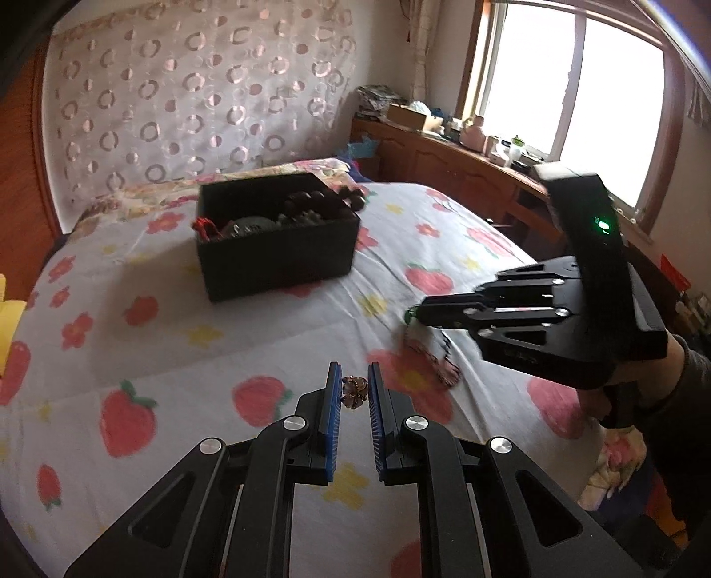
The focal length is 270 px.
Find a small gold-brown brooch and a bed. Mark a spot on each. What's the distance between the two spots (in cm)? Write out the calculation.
Small gold-brown brooch: at (354, 392), depth ≈ 12.3 cm
Bed: at (133, 311), depth ≈ 17.6 cm
Difference across the image ≈ 19.0 cm
Depth difference = 17.6 − 12.3 = 5.3 cm
Straight-line distance = √(difference across the image² + depth difference²) = √(19.0² + 5.3²) = 19.7 cm
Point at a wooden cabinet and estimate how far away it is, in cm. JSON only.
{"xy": [466, 165], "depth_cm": 127.4}
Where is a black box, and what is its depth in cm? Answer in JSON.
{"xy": [277, 235], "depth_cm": 18.5}
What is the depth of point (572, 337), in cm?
10.4
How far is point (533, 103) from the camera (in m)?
1.138
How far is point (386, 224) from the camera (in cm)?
33.6
